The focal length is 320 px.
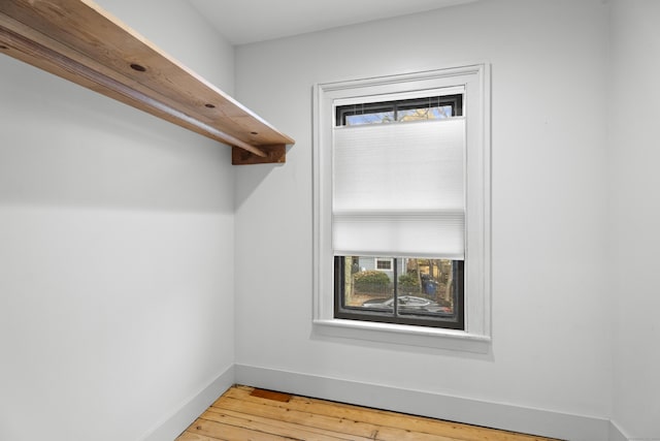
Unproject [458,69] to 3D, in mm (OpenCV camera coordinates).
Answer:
(799, -937, 2004)

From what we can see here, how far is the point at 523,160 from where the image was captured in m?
1.92

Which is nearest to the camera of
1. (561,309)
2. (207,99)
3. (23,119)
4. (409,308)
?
(23,119)

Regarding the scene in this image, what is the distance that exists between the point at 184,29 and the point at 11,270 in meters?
1.59

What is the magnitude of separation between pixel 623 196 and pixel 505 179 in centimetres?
55

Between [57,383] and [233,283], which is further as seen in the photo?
[233,283]

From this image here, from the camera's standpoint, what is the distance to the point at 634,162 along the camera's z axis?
5.23ft

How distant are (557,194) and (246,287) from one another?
2.14 meters

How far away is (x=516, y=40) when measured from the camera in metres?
1.92

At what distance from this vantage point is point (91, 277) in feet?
4.53

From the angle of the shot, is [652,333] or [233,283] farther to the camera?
[233,283]

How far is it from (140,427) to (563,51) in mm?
3069

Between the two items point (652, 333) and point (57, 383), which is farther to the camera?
point (652, 333)

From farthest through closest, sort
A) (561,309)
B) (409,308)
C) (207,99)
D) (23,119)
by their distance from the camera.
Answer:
(409,308) → (561,309) → (207,99) → (23,119)

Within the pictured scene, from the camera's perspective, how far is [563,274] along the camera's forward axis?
1858 millimetres

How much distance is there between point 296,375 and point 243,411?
1.35 feet

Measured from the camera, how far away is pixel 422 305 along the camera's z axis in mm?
2234

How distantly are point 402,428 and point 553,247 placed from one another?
4.58 ft

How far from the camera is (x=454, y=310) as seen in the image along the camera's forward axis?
7.07 ft

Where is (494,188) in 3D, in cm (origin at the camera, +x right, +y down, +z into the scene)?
(101, -20, 197)

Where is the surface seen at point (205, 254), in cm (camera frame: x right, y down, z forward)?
(-83, 23, 216)

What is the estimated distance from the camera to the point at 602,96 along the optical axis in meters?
1.80

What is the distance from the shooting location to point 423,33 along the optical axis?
2.08m
